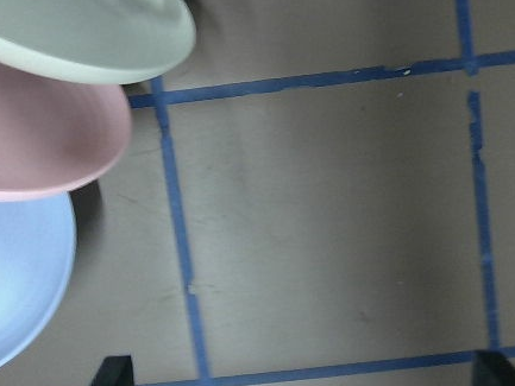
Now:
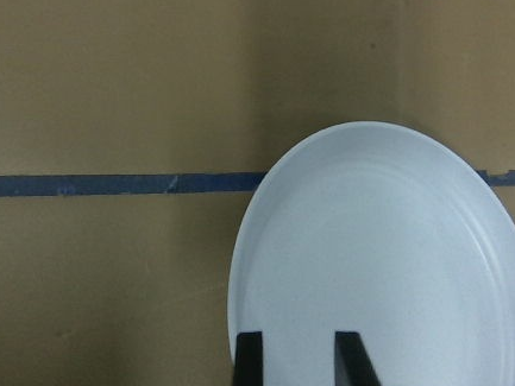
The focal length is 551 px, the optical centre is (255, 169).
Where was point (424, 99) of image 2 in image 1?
out of view
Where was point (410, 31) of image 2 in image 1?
out of view
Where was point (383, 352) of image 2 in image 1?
out of view
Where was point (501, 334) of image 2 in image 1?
out of view
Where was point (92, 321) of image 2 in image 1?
out of view
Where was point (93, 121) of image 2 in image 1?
out of view
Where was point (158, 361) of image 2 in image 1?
out of view
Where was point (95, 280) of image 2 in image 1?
out of view
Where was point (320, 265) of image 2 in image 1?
out of view
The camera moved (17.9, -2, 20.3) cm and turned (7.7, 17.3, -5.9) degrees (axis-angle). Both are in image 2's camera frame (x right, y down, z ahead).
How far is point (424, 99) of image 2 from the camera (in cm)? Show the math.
Same point in image 1: out of view, so can't triangulate
Depth by eye ≈ 32.6 cm
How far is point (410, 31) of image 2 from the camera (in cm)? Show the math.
Same point in image 1: out of view, so can't triangulate
Depth by eye ≈ 32.3 cm
